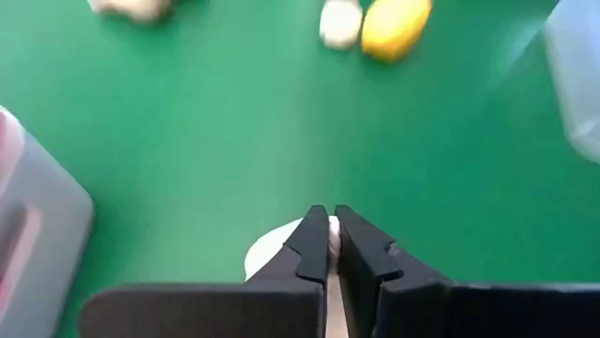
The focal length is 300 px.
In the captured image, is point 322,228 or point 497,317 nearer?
point 497,317

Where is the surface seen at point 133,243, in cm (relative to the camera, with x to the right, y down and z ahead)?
(-10.8, 4.5, 19.2)

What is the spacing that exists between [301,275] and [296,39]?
26.9cm

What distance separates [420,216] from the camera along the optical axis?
21.8 cm

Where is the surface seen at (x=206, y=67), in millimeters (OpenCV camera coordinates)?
(-83, -91, 262)

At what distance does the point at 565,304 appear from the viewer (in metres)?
0.034

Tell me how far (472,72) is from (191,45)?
0.263m

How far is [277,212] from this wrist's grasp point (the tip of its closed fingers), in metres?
0.105

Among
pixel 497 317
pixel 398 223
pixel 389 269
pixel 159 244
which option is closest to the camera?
pixel 497 317

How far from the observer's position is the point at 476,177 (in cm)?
23.6

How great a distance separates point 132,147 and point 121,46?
10.7 cm

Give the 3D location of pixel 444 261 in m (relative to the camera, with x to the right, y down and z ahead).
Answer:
(0.096, 0.060, 0.205)

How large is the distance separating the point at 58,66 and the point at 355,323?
303mm

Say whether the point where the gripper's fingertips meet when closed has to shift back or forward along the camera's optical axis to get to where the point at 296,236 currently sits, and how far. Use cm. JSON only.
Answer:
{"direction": "back", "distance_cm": 2.9}

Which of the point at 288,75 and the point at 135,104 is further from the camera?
the point at 288,75

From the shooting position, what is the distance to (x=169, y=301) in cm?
3.5

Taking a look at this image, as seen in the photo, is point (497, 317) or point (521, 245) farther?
point (521, 245)

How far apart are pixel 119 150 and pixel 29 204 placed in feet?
0.296

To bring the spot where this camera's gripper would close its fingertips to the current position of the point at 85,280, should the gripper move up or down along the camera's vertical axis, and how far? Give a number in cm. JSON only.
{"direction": "down", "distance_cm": 4.6}

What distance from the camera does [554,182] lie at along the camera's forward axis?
9.46 inches

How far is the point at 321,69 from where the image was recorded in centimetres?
27.3

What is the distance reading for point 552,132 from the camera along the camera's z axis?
0.263 metres

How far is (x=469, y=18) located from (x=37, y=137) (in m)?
0.413

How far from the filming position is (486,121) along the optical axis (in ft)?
0.861

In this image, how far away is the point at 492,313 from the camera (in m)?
0.035

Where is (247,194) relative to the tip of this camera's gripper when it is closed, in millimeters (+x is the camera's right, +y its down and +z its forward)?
(-49, -3, 104)

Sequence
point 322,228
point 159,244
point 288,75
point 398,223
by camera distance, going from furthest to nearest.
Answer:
point 288,75, point 398,223, point 159,244, point 322,228
